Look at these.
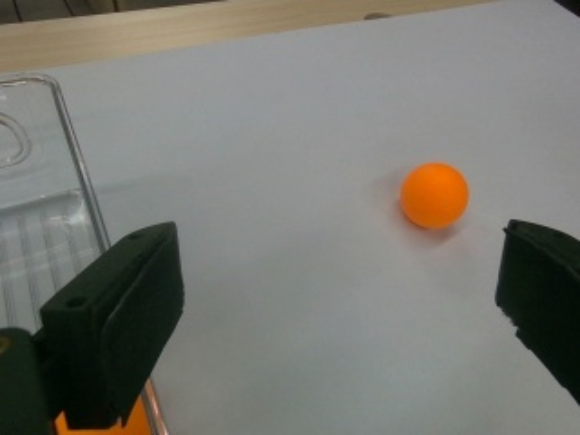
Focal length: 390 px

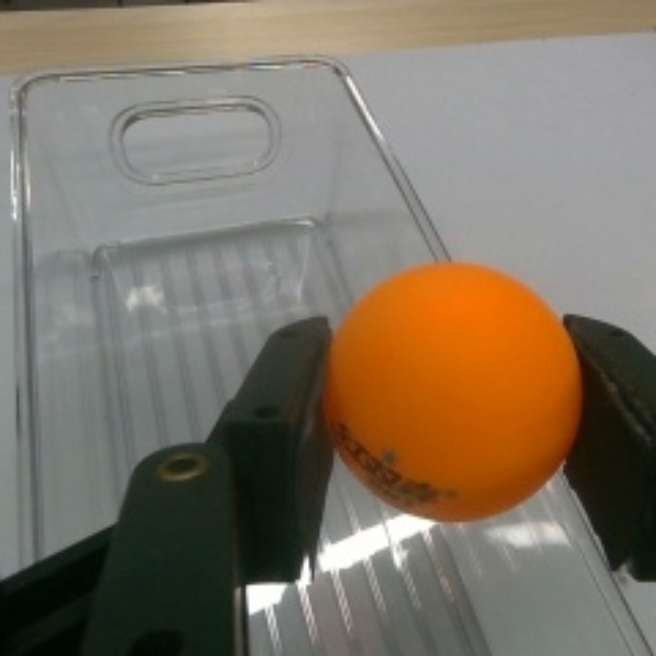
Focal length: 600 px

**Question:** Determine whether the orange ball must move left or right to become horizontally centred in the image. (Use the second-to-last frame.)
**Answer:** left

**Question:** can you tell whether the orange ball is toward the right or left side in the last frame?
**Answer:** right

